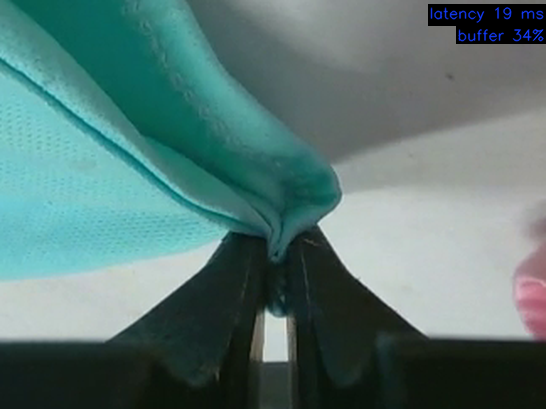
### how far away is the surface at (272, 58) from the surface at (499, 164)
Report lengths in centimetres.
roughly 6 centimeters

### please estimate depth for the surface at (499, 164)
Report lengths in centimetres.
roughly 14 centimeters

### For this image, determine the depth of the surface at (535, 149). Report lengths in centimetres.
roughly 14 centimeters

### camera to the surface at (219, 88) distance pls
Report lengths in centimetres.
roughly 13 centimeters

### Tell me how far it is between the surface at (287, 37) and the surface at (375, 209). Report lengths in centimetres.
roughly 6 centimeters

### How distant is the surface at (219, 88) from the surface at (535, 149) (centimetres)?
roughly 7 centimeters

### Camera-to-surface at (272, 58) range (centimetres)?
roughly 13 centimeters

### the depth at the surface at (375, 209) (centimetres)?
roughly 17 centimeters

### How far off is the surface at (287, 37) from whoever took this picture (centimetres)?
roughly 12 centimeters

